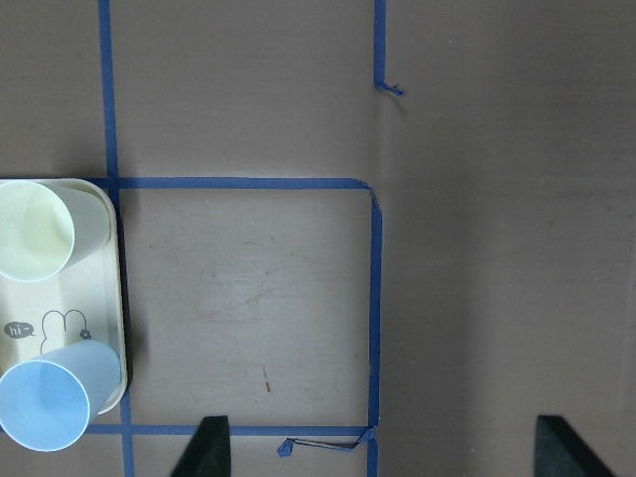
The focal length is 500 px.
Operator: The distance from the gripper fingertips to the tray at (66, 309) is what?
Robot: 0.417 metres.
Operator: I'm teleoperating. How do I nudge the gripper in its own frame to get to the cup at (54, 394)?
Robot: 0.280 metres left, 0.109 metres down and 0.278 metres forward.
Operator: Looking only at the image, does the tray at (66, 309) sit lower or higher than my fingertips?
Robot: Higher.
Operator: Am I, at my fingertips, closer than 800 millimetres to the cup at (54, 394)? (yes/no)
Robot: Yes.
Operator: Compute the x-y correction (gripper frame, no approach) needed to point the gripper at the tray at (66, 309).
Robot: 0.281 metres left and 0.037 metres down.
